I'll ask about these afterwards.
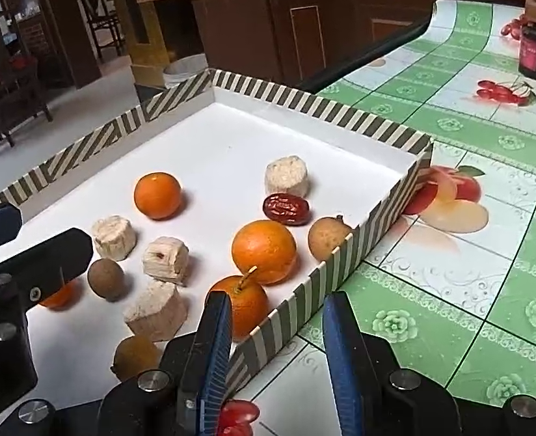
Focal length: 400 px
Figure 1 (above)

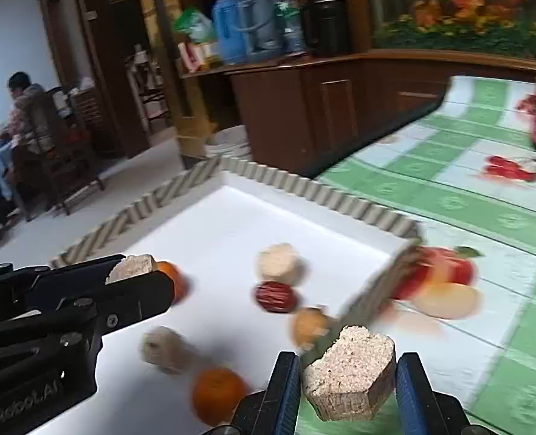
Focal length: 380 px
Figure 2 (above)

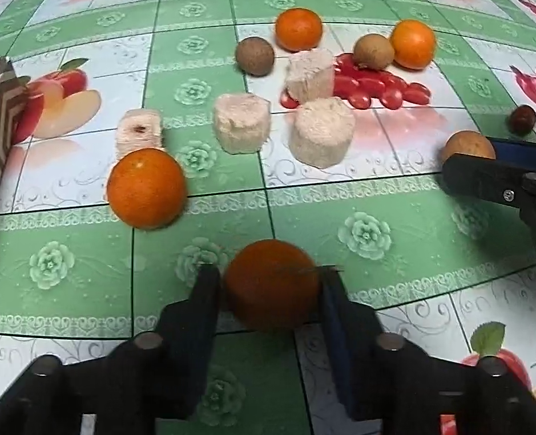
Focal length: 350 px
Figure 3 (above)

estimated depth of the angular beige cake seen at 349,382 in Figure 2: 10 centimetres
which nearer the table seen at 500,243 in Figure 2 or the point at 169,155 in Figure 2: the table seen at 500,243 in Figure 2
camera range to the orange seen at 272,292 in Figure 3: 11 centimetres
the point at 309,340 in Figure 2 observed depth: 17 centimetres
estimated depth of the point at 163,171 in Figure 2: 285 centimetres
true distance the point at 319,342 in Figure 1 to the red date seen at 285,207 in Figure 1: 9 centimetres
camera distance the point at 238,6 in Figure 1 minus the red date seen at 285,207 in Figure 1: 111 centimetres
